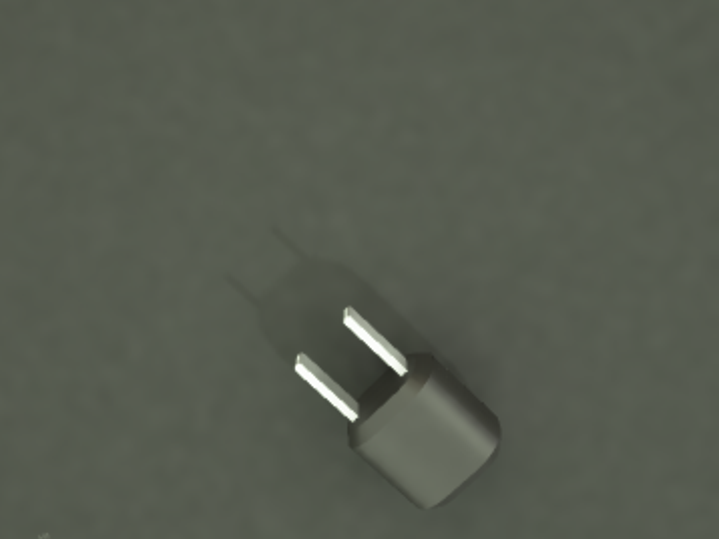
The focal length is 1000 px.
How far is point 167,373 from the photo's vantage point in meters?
0.194

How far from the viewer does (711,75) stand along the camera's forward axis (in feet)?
0.587

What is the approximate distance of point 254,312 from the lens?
0.191m

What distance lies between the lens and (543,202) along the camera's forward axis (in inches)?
7.28

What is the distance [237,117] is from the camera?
0.181m

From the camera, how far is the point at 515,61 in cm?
17.8

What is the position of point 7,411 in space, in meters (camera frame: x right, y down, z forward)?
(-0.070, 0.028, 0.196)

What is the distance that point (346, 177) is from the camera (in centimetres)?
18.4

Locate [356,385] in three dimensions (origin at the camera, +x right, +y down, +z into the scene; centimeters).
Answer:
(-0.1, 2.3, 19.4)

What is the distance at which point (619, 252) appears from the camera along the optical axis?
18.7cm
